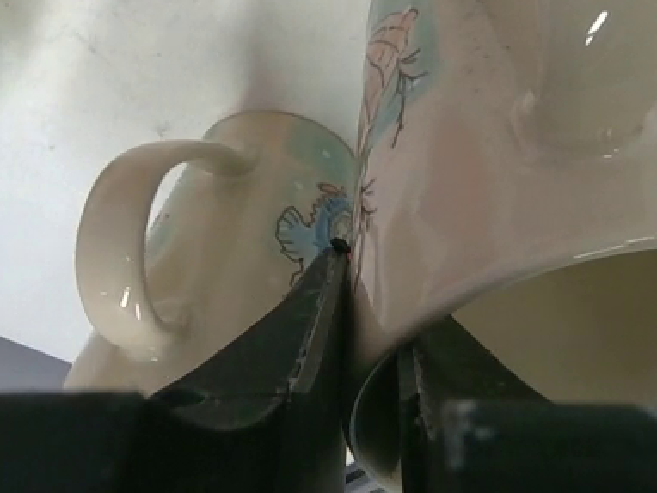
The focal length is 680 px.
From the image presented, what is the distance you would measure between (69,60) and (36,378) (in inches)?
11.19

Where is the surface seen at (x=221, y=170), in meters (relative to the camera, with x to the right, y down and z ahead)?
(-0.036, -0.026, 0.233)

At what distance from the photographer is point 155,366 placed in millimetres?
190

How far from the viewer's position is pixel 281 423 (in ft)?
0.218

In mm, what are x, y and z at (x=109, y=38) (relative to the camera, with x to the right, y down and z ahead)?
(-84, -80, 262)

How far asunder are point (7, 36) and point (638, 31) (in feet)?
0.841

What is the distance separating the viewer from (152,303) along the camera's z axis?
187mm

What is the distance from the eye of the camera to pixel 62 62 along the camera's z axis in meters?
0.275

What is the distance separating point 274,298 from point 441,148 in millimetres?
113

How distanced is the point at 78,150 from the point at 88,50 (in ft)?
0.187

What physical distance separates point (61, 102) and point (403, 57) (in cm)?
19.8

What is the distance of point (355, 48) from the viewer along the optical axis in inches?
9.75

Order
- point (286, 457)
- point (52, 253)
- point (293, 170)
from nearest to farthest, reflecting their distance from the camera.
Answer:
point (286, 457) < point (293, 170) < point (52, 253)

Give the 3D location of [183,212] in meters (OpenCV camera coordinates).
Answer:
(-0.049, -0.012, 0.239)

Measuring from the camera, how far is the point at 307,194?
250mm

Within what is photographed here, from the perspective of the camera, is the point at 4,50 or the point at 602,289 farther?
the point at 4,50

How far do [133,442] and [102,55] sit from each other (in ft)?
0.838

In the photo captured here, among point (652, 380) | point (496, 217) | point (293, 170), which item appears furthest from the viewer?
point (293, 170)

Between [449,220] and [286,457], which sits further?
[449,220]

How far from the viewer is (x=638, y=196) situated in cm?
8.5

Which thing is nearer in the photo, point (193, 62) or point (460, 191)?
point (460, 191)

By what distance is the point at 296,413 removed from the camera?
7.5 centimetres

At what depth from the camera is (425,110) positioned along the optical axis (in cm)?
11.9
